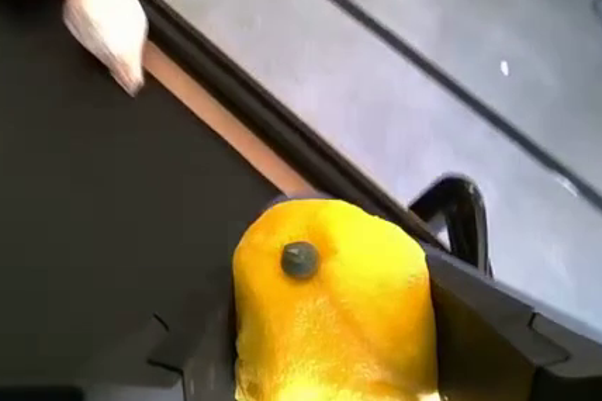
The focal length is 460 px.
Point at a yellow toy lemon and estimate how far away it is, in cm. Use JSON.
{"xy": [334, 303], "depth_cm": 8.3}
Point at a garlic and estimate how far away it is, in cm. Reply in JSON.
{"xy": [106, 20], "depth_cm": 28.0}
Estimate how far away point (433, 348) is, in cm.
8.8
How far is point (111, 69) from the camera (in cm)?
29.6
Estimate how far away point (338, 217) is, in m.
0.095
